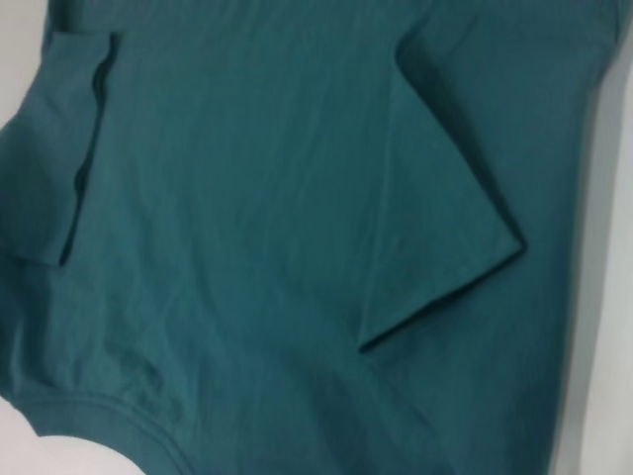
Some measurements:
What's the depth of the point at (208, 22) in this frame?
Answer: about 40.7 centimetres
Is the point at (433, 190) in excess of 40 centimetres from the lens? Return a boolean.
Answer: false
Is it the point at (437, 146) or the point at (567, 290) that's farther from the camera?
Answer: the point at (437, 146)
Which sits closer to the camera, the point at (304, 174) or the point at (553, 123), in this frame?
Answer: the point at (553, 123)
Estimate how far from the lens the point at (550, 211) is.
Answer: about 23.9 centimetres
